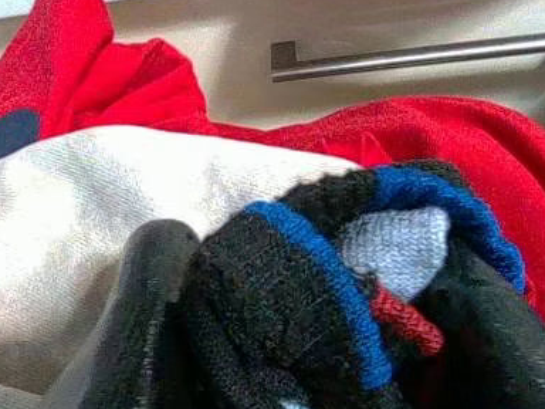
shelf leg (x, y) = Shelf leg not visible.
camera depth of the spot at 77,171 = 13.0 centimeters.
direct distance the spot at 342,304–the dark sock near 327,328 = 0.3 centimeters.
range the spot at 429,186 to the spot at 327,70 = 25.8 centimeters.
